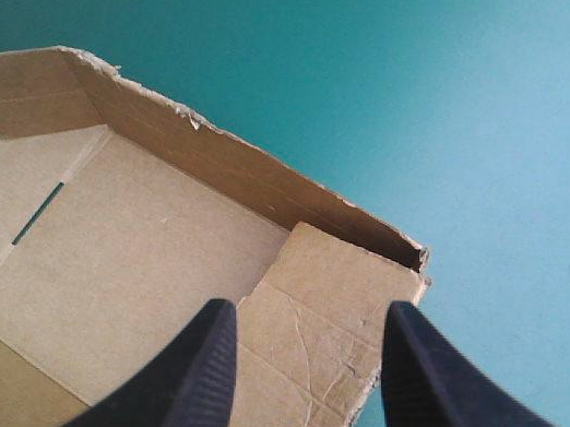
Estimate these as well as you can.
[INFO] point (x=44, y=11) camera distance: 0.50 m.
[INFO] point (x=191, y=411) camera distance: 0.08 m.
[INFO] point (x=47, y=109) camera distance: 0.40 m.
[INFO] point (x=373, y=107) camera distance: 0.44 m.
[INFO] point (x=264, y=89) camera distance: 0.46 m.
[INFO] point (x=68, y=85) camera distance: 0.37 m.
